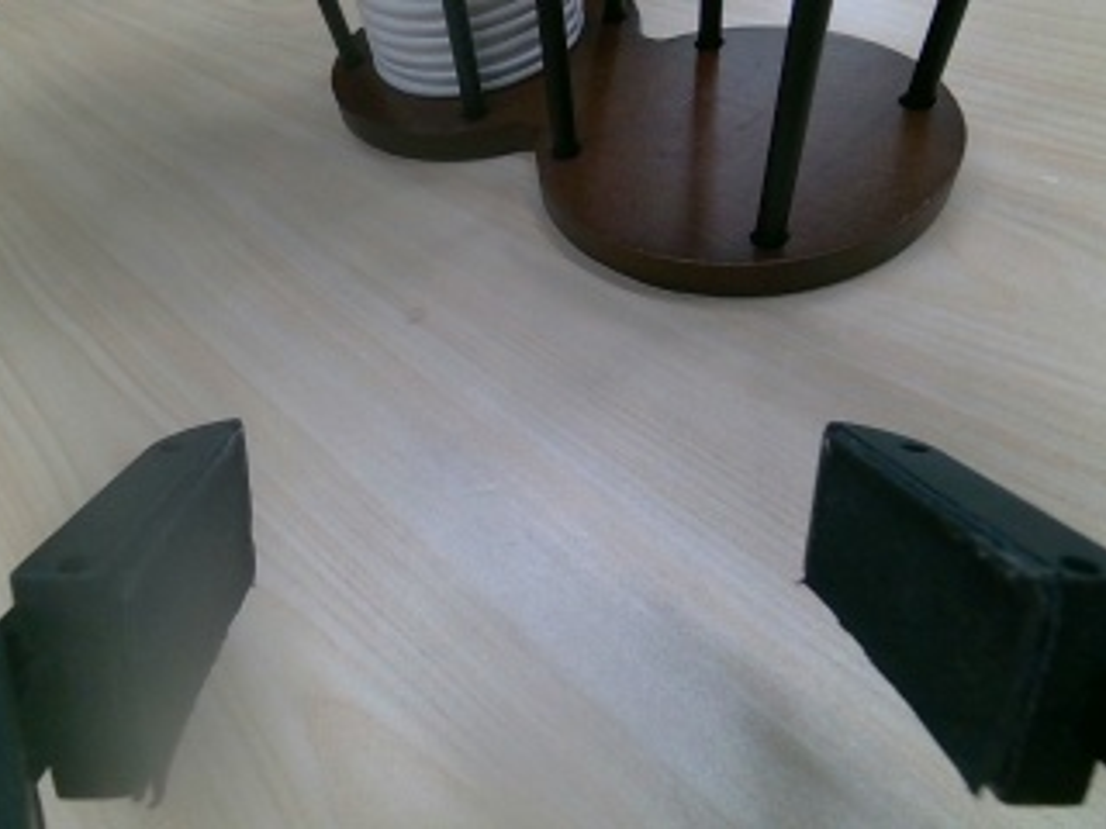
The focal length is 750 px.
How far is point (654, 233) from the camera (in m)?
0.184
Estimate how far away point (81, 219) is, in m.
0.263
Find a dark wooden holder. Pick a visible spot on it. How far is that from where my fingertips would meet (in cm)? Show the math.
Where the fingertips would meet: at (520, 457), depth ≈ 11.2 cm
Dark wooden holder: at (654, 195), depth ≈ 19.3 cm
Ahead = object depth − fingertip depth = 19.3 − 11.2 = 8.1 cm
Right of the fingertips ≈ 4.1 cm
Down from the fingertips ≈ -6.3 cm
Total distance = √(ahead² + right² + down²) = √(8.1² + 4.1² + (-6.3)²) = 11.1 cm
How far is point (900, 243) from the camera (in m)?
0.175
